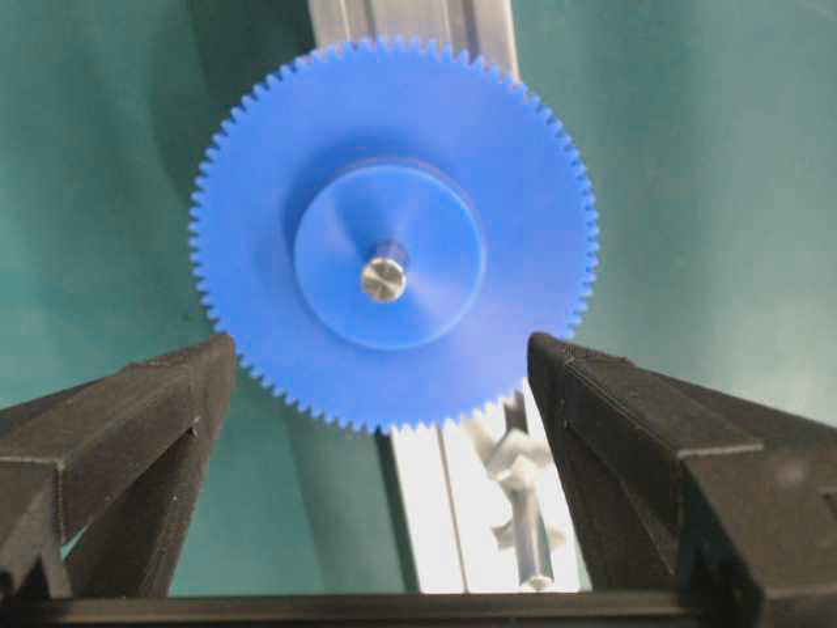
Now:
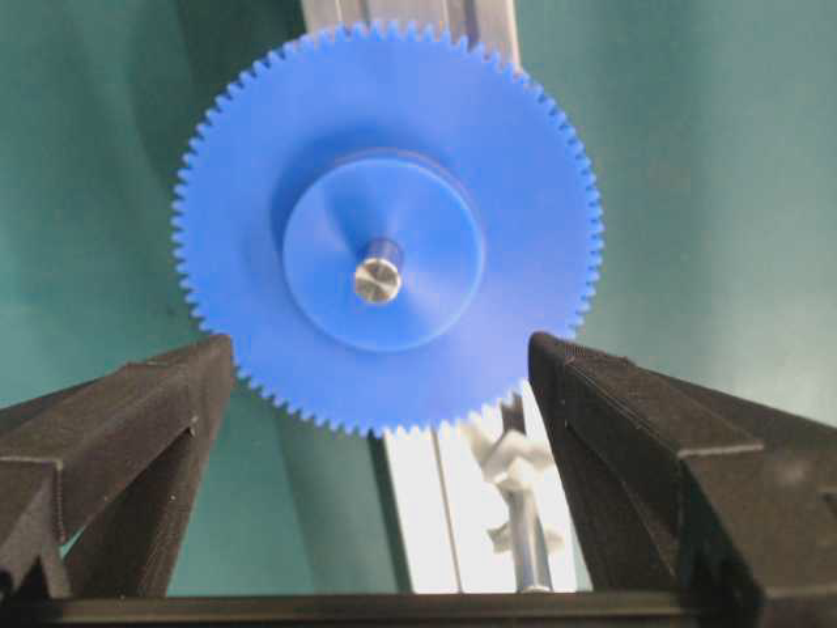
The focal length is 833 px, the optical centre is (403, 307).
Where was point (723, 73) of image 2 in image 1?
[715, 83]
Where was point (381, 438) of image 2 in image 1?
[388, 437]
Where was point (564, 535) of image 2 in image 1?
[566, 533]
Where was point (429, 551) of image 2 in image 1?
[435, 548]
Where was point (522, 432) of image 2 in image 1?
[524, 430]
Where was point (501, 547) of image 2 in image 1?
[505, 545]
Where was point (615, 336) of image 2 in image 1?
[615, 339]
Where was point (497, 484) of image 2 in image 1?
[500, 482]
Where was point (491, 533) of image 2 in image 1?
[495, 531]
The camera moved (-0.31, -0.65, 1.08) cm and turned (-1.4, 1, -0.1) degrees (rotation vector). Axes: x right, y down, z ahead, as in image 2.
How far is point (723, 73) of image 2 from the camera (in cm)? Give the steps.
Same point in image 1: (715, 83)
Lens distortion: small
Corrected for the turn = (715, 83) rotated by (1.4, -1, 0.1) degrees = (701, 63)
Shift in x = 701 - 723 = -22 px
Pixels from centre = 701 - 403 = 298 px
Depth = (focal length · move right - pixels from centre · move ahead) / shift = (833 · (-0.31) - 298 · 1.08) / (-22) = (-258.23 - 321.84) / (-22) = -580.07 / (-22) = 26.4 cm
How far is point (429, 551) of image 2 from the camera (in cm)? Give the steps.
Same point in image 1: (435, 548)
Lens distortion: small
Corrected for the turn = (435, 548) rotated by (1.4, -1, 0.1) degrees = (420, 526)
Shift in y = 526 - 551 = -25 px
Pixels from centre = 526 - 307 = 219 px
Depth = (focal length · move down - pixels from centre · move ahead) / shift = (833 · (-0.65) - 219 · 1.08) / (-25) = (-541.45 - 236.52) / (-25) = -777.97 / (-25) = 31.1 cm
